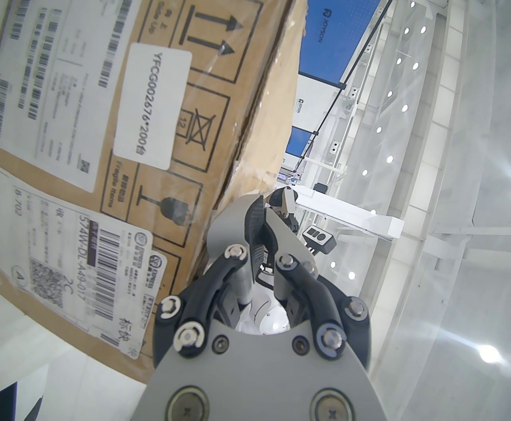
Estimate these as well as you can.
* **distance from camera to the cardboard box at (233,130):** 8.0 cm
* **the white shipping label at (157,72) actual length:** 5.0 cm
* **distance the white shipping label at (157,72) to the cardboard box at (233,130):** 4.1 cm
